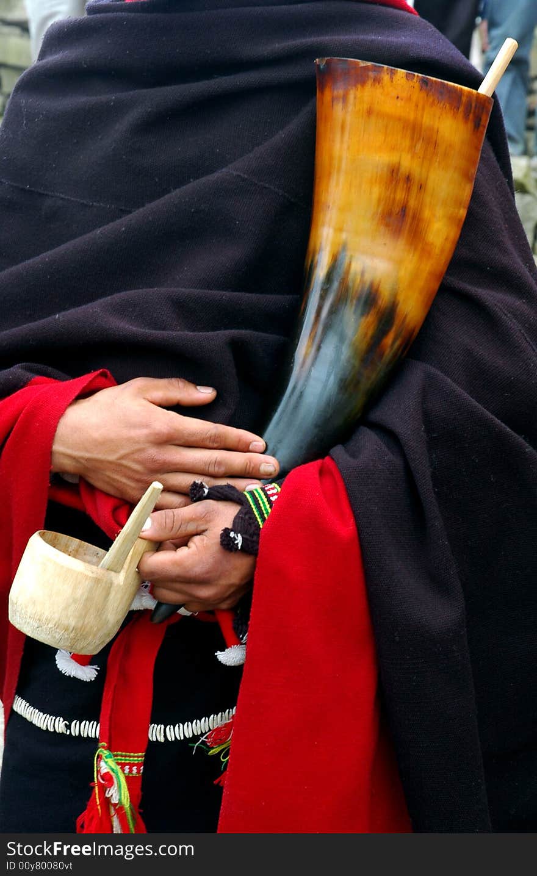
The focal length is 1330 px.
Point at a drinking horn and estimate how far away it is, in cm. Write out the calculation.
Pixel: (370, 242)
Endpoints: (169, 614), (423, 75)
Apparent size = sqrt((423 - 169)^2 + (614 - 75)^2) = 596 px
True size ≈ 51.4 cm
Depth = focal length * true size / apparent size = 1330 * 51.4 / 596 = 114.7 cm
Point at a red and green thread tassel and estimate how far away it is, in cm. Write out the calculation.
Pixel: (112, 793)
Endpoints: (104, 832), (119, 751)
Apparent size = sqrt((119 - 104)^2 + (832 - 751)^2) = 82 px
True size ≈ 7.2 cm
Depth = focal length * true size / apparent size = 1330 * 7.2 / 82 = 116.8 cm
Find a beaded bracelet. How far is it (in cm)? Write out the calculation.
Pixel: (245, 515)
Endpoints: (194, 481), (260, 530)
Apparent size = sqrt((260 - 194)^2 + (530 - 481)^2) = 82 px
True size ≈ 6.8 cm
Depth = focal length * true size / apparent size = 1330 * 6.8 / 82 = 110.3 cm
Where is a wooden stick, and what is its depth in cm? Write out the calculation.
Pixel: (132, 530)
Endpoints: (108, 570), (158, 482)
Apparent size = sqrt((158 - 108)^2 + (570 - 482)^2) = 101 px
True size ≈ 7.9 cm
Depth = focal length * true size / apparent size = 1330 * 7.9 / 101 = 104.0 cm
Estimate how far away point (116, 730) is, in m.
1.172
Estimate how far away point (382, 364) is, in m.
1.163
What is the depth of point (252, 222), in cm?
121.6
